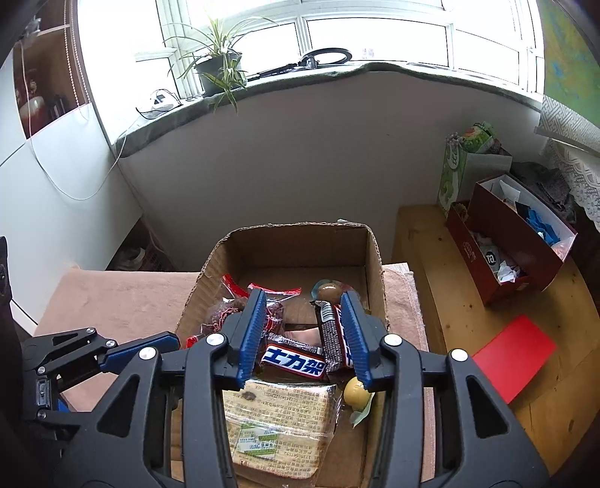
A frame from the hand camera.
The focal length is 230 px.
Question: Determine whether the open cardboard box seen at [300, 240] or the green bag seen at [458, 169] is closer to the camera.
Answer: the open cardboard box

Question: Of the large flat printed pack seen at [277, 424] and the dark-wrapped bar seen at [330, 334], which lies nearer to the camera?
Answer: the large flat printed pack

Question: I'd like the distance from the camera to the brown egg seen at [328, 290].
Answer: about 225mm

Question: Is the blue-and-white labelled chocolate bar seen at [294, 362] or the wooden table seen at [469, 300] the nearer one?
Answer: the blue-and-white labelled chocolate bar

Question: I wonder if the spot at [206, 343] is further away from the camera than the spot at [170, 80].
Answer: no

Question: Find the depth of the spot at [210, 220].
Answer: about 790mm

Question: Say the depth of the spot at [171, 249].
Answer: about 917mm

